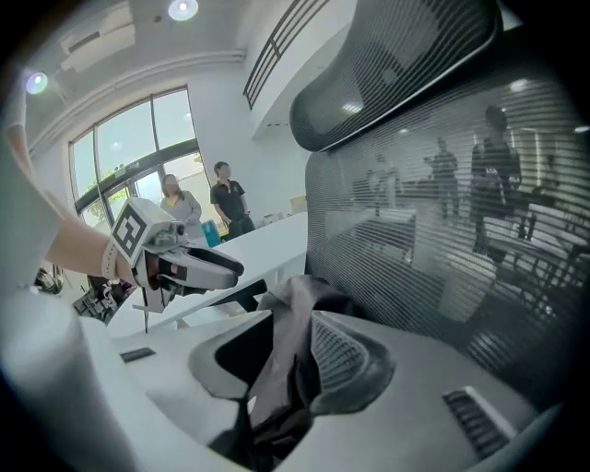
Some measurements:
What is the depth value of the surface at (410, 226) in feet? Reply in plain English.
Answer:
I'd say 0.5 ft.
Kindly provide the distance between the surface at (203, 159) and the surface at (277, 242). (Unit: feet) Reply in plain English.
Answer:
About 10.3 ft, straight-line.
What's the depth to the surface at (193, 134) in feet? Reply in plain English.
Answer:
I'd say 7.2 ft.
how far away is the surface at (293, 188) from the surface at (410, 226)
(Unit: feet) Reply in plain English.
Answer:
Around 11.6 ft.
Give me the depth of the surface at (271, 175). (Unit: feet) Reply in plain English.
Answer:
About 10.1 ft from the camera.
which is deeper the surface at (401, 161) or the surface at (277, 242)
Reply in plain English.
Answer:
Farther: the surface at (277, 242)
